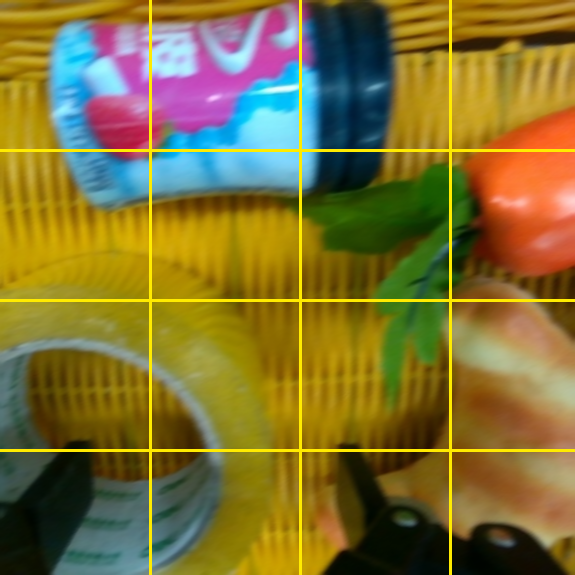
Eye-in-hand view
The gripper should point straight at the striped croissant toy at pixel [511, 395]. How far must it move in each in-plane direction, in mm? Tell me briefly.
Roughly 93mm right and 29mm up.

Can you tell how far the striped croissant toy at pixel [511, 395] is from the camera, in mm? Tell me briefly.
It's 144mm away.

